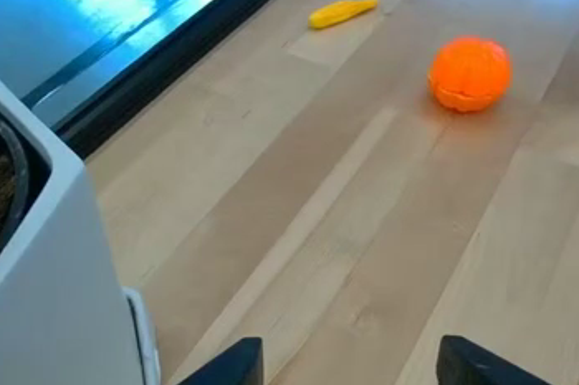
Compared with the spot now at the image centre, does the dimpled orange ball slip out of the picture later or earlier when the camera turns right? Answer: Later.
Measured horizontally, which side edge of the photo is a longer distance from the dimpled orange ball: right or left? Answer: Left.
